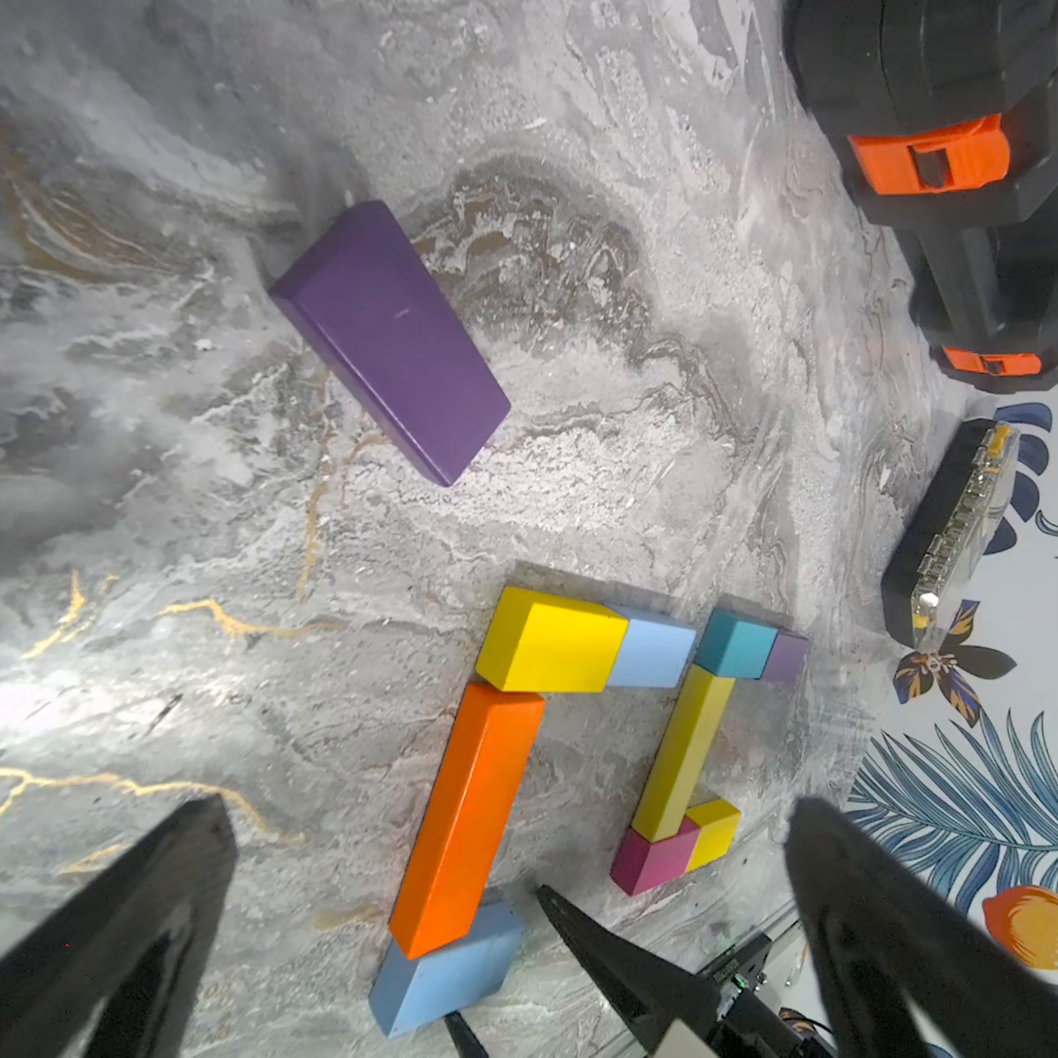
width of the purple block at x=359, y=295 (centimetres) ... 3.0
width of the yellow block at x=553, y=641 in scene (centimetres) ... 3.2
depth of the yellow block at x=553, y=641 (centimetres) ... 20.3
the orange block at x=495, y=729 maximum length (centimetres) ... 9.4
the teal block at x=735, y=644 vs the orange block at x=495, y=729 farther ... teal block
